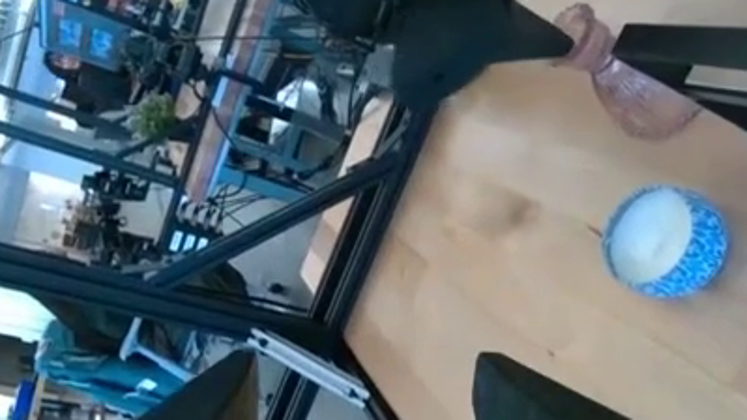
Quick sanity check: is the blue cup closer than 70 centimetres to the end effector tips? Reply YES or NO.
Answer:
YES
